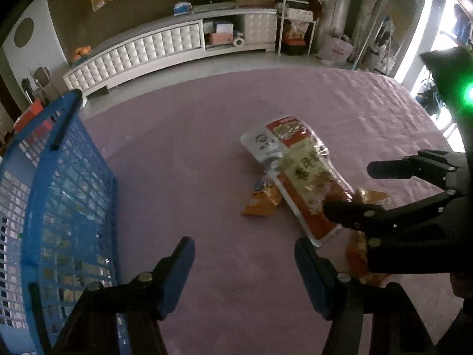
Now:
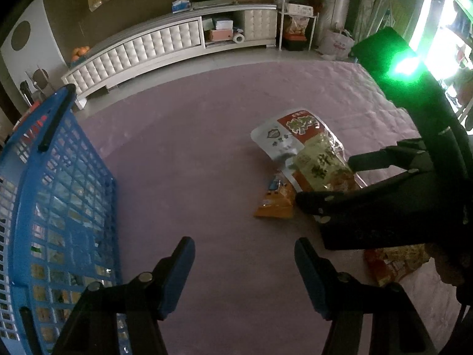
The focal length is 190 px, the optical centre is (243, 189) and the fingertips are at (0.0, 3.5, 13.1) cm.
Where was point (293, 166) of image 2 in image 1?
[278, 168]
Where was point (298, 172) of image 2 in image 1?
[283, 173]
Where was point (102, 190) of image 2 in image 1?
[104, 188]
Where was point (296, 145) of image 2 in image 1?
[282, 149]
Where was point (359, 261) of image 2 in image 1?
[341, 257]
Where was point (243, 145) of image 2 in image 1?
[234, 148]
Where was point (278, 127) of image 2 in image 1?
[266, 132]
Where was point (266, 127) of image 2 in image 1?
[255, 132]
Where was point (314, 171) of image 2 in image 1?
[298, 173]
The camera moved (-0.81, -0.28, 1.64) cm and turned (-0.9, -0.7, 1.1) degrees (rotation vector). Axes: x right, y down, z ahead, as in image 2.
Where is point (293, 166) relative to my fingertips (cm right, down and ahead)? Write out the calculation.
Same point in image 1: (278, 168)
Lens distortion: too large to triangulate
Depth by eye ≈ 16.4 cm
Right of the camera ≈ 4.5 cm
Down from the camera ≈ -2.1 cm
Offset = (right, down, depth) − fingertips = (4.5, -2.1, 16.4) − (0.0, 3.5, 13.1) = (4.5, -5.6, 3.3) cm
Would the fingertips close on that exact spot? no
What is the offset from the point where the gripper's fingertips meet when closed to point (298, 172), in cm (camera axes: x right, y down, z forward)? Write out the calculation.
Same point in image 1: (283, 173)
Lens distortion: small
Corrected for the turn = (283, 173) rotated by (0.9, 0.7, -1.1) degrees = (285, 169)
Parallax in x = 285 − 298 = -13 px
Pixels from centre = 285 − 243 = 42 px
Depth = (focal length × move right − pixels from centre × move ahead) / parallax = (190 × (-0.81) − 42 × 1.64) / (-13) = (-153.9 − 68.88) / (-13) = -222.78 / (-13) = 17.1 cm
Right of the camera ≈ 5.2 cm
Down from the camera ≈ -1.6 cm
Offset = (right, down, depth) − fingertips = (5.2, -1.6, 17.1) − (0.0, 3.5, 13.1) = (5.2, -5.1, 4.0) cm
Would the fingertips close on that exact spot? no
